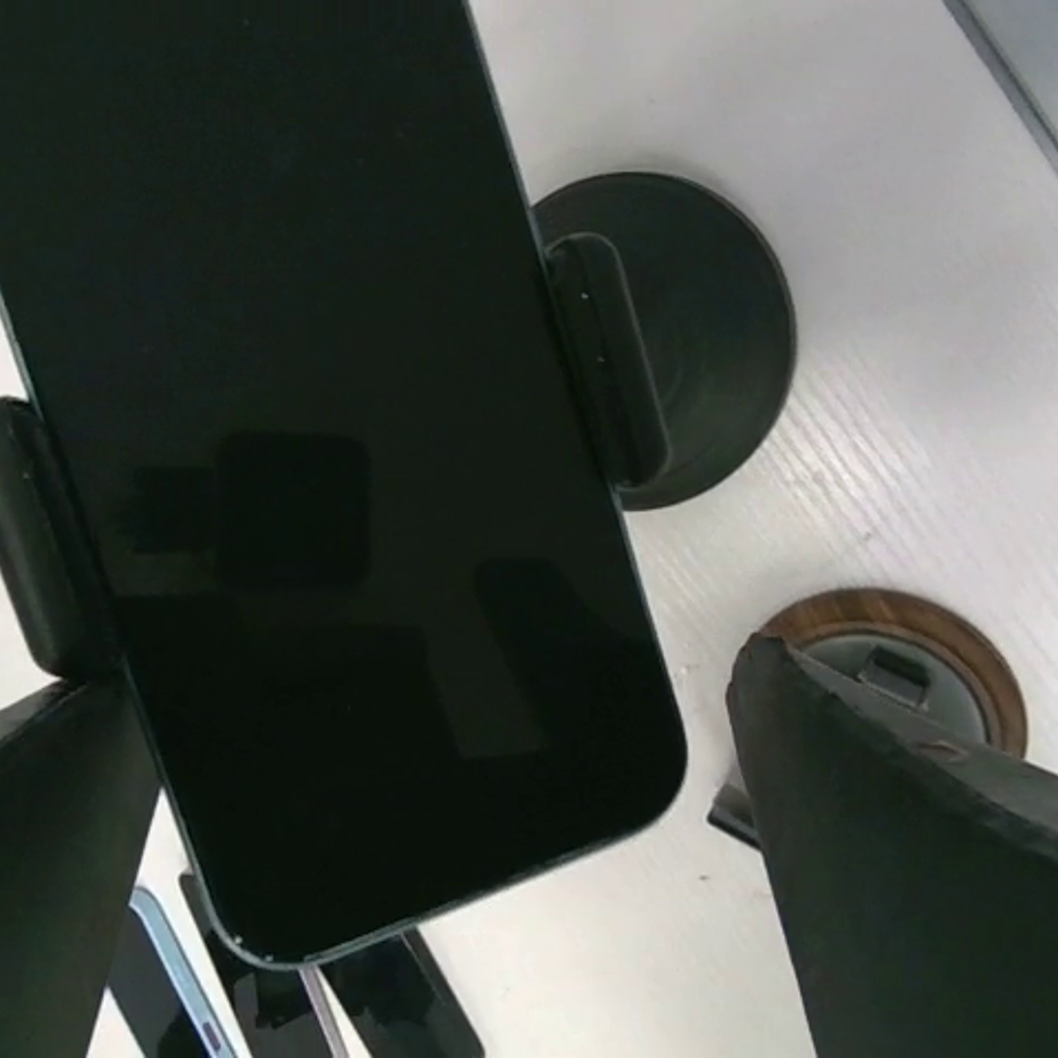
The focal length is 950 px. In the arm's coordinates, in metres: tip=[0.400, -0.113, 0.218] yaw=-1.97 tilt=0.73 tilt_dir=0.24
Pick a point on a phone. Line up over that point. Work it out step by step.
Phone: at (241, 188)
Going straight down, the gripper lands at: (447, 633)
Error right in the picture ~ -0.021 m
Error up in the picture ~ 0.066 m
Picture right, in the arm's axes = (cos(yaw), sin(yaw)) = (cos(-1.97), sin(-1.97)) = (-0.389, -0.921)
Picture up, in the arm's axes = (-sin(yaw), cos(yaw)) = (0.921, -0.389)
Move = error right * picture right + error up * picture up = -0.021 * (-0.389, -0.921) + 0.066 * (0.921, -0.389) = (0.069, -0.006) m
Goal = tip + move = (0.400, -0.113) + (0.069, -0.006) = (0.469, -0.119) m
Distance to move = sqrt(0.069**2 + (-0.006)**2) = 0.069 m
Already lined up (within 0.02 m)? 0.069 >= 0.02, so no
